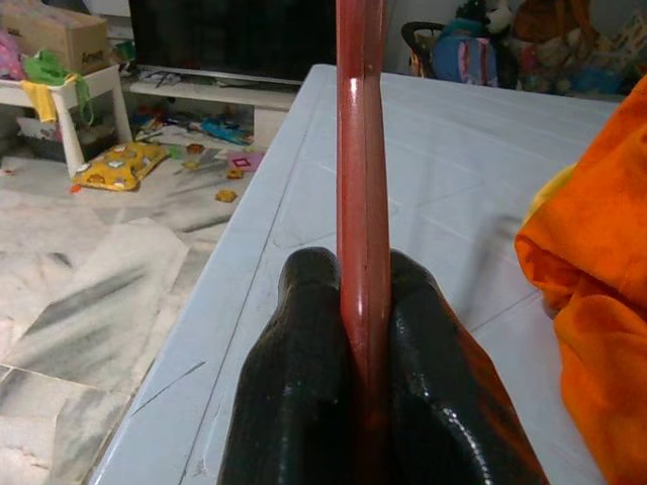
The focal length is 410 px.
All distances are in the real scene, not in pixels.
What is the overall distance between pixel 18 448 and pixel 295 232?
0.928 m

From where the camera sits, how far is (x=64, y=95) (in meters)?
1.567

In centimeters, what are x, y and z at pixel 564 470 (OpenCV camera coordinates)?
(9.9, 9.6, 17.3)

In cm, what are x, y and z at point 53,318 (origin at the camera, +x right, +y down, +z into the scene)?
(-75.7, 21.0, 112.7)

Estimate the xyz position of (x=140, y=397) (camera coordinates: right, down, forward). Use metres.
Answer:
(-0.083, 0.069, 0.182)

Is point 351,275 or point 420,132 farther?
point 420,132

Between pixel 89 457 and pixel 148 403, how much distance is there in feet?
2.833

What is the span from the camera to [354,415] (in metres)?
0.064

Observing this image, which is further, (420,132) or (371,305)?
(420,132)

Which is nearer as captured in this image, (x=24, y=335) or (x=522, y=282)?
(x=522, y=282)

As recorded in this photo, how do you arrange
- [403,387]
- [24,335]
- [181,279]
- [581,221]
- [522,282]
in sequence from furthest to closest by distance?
[181,279], [24,335], [522,282], [581,221], [403,387]

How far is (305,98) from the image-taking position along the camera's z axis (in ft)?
1.915

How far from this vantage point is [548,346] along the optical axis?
0.232 meters

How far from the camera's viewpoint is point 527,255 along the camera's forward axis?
0.790 feet

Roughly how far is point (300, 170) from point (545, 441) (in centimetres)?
28.4

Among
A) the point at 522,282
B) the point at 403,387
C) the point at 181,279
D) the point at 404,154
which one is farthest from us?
the point at 181,279

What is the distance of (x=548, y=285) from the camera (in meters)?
0.232

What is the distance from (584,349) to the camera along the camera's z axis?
7.38 inches

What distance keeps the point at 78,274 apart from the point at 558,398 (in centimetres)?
139.8

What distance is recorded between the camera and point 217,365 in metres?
0.199

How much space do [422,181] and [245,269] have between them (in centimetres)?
20.9

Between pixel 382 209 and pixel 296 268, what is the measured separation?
2.1cm

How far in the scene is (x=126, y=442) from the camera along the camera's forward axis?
0.541 ft
